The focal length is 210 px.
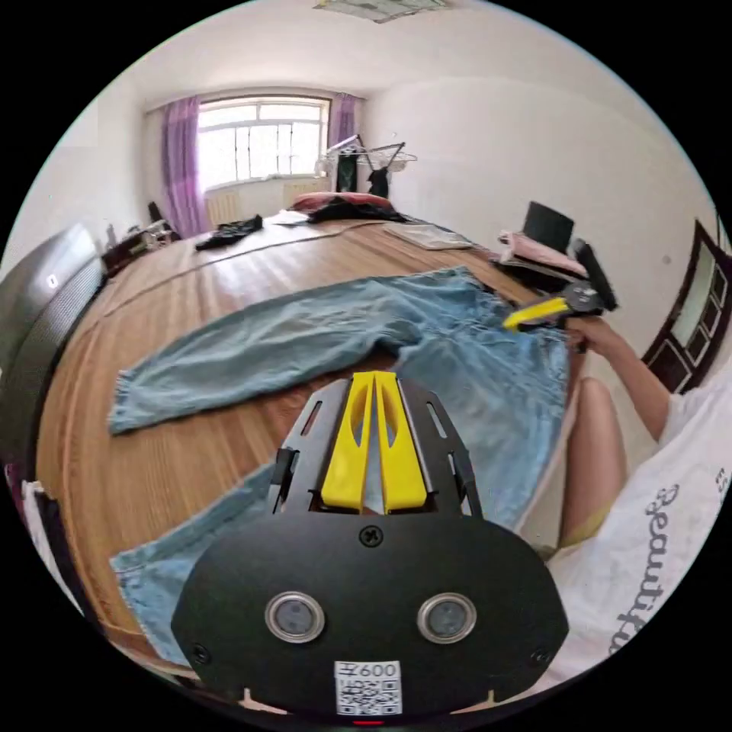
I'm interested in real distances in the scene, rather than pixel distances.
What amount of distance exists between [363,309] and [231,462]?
0.477 metres

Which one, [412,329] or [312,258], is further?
[312,258]

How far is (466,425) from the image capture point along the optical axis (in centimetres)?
38.7

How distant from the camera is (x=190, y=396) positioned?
0.356 meters

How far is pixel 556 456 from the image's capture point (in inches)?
12.15

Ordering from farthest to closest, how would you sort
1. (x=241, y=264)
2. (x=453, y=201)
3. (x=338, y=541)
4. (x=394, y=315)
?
(x=453, y=201) → (x=241, y=264) → (x=394, y=315) → (x=338, y=541)

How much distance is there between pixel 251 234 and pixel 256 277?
0.752m

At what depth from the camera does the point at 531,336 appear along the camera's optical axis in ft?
1.774

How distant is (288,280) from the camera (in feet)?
2.285

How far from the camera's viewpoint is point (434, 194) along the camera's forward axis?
260.4 cm

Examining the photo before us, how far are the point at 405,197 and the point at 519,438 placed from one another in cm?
413.9

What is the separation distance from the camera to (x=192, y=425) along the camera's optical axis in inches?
12.55

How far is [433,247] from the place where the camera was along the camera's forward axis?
3.357 feet

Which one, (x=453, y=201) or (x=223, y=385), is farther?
(x=453, y=201)

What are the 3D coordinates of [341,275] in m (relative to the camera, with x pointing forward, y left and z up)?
(0.737, 0.104, 0.358)

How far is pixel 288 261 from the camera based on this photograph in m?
0.808

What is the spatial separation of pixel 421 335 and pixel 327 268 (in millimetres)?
500

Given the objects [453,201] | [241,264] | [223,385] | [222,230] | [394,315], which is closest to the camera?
[223,385]

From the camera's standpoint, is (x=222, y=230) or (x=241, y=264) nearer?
(x=241, y=264)

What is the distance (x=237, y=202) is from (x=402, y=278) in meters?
4.466

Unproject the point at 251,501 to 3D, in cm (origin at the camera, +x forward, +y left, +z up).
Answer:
(25.3, 17.0, -18.1)

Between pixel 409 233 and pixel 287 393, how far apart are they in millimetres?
1188

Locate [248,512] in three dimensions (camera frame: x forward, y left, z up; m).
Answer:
(0.242, 0.170, -0.194)
